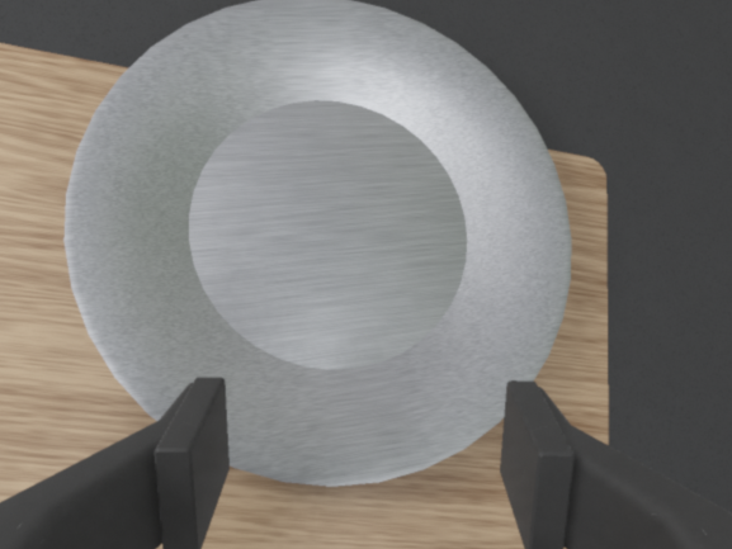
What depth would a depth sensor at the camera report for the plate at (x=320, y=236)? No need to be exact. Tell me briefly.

The plate at (x=320, y=236) lies at roughly 34 cm from the camera.

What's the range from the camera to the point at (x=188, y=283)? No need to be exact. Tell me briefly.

Along the camera's viewing axis, the point at (x=188, y=283) is 32 cm out.

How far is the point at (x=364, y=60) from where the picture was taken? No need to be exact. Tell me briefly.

Measured from the camera, the point at (x=364, y=60) is 37 cm away.

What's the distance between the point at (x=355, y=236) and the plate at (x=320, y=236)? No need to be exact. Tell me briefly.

Measured point to point, the point at (x=355, y=236) and the plate at (x=320, y=236) are 2 cm apart.

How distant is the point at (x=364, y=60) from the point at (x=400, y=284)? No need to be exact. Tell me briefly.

The point at (x=400, y=284) and the point at (x=364, y=60) are 13 cm apart.

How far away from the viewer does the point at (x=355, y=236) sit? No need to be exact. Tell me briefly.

Measured from the camera, the point at (x=355, y=236) is 35 cm away.

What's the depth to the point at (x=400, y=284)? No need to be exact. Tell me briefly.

In camera coordinates, the point at (x=400, y=284) has a depth of 35 cm.

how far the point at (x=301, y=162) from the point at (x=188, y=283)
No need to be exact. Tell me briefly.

The straight-line distance between the point at (x=301, y=162) and the point at (x=188, y=283) is 9 cm.

